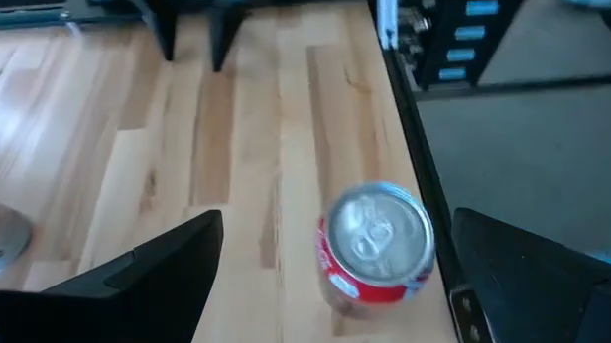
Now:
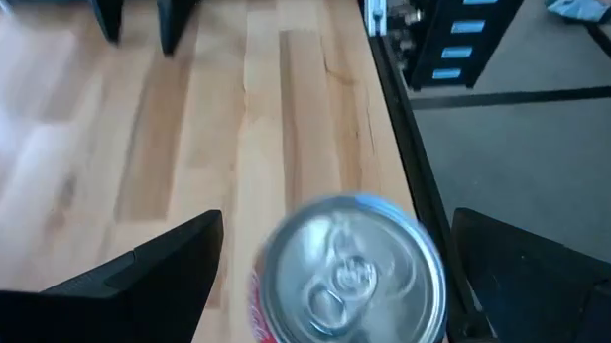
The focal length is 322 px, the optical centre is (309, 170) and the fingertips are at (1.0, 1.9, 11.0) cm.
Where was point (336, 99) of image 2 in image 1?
[356, 106]
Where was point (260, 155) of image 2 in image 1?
[298, 152]
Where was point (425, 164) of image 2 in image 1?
[429, 158]
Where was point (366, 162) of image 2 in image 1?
[382, 157]
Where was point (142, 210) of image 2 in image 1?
[209, 196]
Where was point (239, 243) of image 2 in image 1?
[286, 219]
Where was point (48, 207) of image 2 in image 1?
[138, 194]
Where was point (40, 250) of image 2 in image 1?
[136, 227]
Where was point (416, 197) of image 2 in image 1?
[421, 184]
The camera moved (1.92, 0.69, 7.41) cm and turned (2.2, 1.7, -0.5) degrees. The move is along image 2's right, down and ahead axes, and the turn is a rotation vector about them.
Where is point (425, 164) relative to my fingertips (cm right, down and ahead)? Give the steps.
Match in image 1: (429, 158)
Lens distortion: small
With the camera's turn undone = (429, 158) rotated by (-2.2, -1.7, 0.5) degrees = (418, 171)
Shift in x = 418 − 425 = -7 px, too small to triangulate
Estimated depth ≈ 26.4 cm
Right of the camera = (x − centre x) × depth / focal length = (425 − 309) × 26.4 / 322 = 9.5 cm
Down from the camera = (y − centre y) × depth / focal length = (164 − 170) × 26.4 / 322 = -0.5 cm
From the fingertips = (right, down, depth) − fingertips = (9.5, -0.5, 26.4) − (1.0, 1.9, 11.0) = (8.5, -2.4, 15.4) cm
Is that point where the fingertips would close? no
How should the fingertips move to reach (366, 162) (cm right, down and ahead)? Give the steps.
Match in image 1: (382, 157)
Lens distortion: small
With the camera's turn undone = (382, 157) rotated by (-2.2, -1.7, 0.5) degrees = (372, 170)
Shift in y = 170 − 162 = 8 px, too small to triangulate
Estimated depth ≈ 27.4 cm
Right of the camera = (x − centre x) × depth / focal length = (366 − 309) × 27.4 / 322 = 4.9 cm
Down from the camera = (y − centre y) × depth / focal length = (162 − 170) × 27.4 / 322 = -0.7 cm
From the fingertips = (right, down, depth) − fingertips = (4.9, -0.7, 27.4) − (1.0, 1.9, 11.0) = (3.9, -2.6, 16.4) cm
Is that point where the fingertips would close? no
